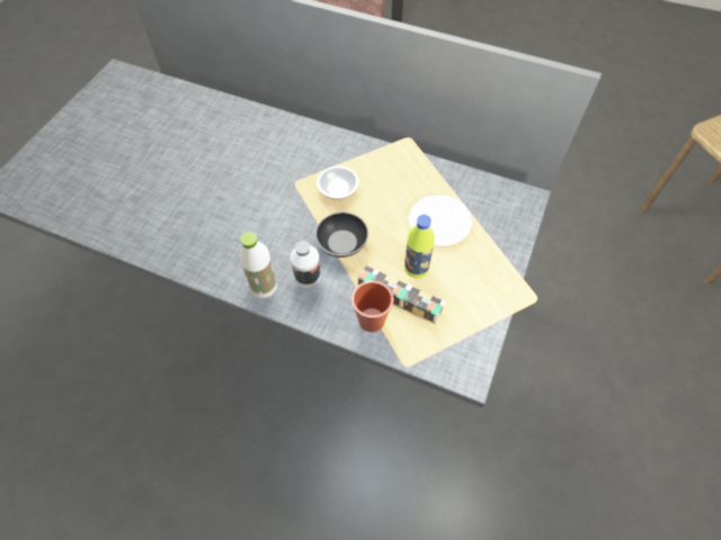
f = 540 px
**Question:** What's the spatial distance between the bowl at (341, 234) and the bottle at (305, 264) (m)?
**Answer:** around 0.17 meters

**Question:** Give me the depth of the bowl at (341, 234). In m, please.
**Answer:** around 1.24 meters

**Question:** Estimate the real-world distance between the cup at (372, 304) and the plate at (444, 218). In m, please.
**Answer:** around 0.29 meters

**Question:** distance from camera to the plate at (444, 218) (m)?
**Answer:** around 1.26 meters

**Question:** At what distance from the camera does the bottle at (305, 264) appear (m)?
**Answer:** around 1.10 meters

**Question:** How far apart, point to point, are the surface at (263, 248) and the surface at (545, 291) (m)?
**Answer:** around 1.37 meters

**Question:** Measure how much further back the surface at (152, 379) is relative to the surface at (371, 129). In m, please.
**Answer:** around 0.28 meters

